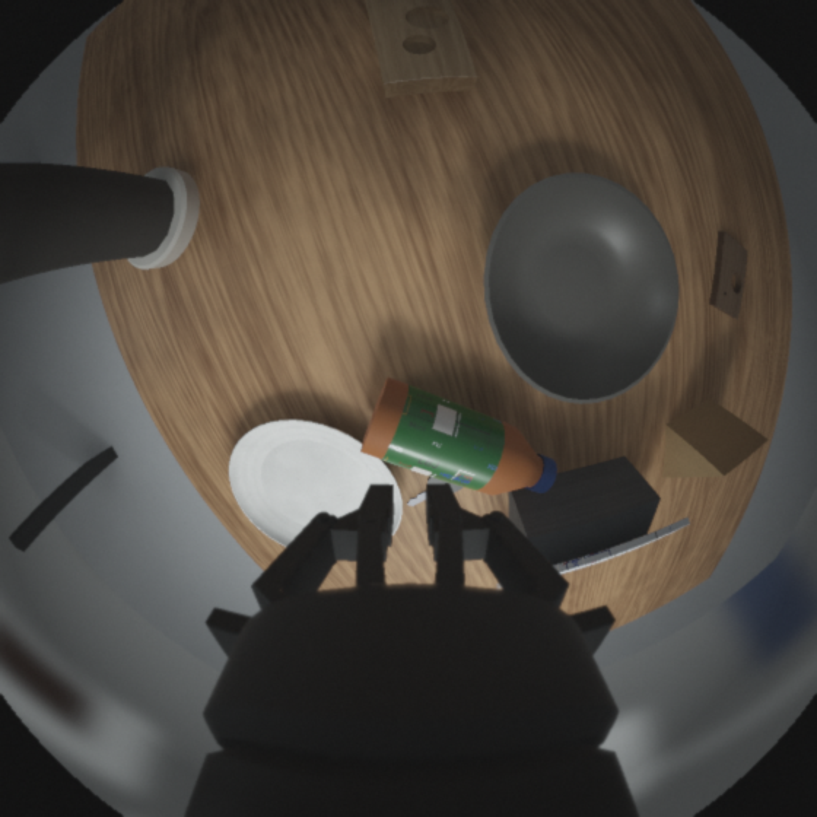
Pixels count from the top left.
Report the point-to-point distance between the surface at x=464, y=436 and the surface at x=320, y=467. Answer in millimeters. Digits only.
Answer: 139
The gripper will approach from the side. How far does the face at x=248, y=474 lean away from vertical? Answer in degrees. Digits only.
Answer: 66
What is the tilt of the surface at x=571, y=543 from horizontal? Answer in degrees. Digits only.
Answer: 0
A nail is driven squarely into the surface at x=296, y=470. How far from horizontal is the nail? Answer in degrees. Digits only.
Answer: 90
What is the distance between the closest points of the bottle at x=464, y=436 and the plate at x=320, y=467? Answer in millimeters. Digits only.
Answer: 5
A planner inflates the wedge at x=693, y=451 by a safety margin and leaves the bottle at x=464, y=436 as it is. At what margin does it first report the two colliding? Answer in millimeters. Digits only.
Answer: 147
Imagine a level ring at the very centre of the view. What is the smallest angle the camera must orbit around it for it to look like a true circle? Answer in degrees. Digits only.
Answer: 25
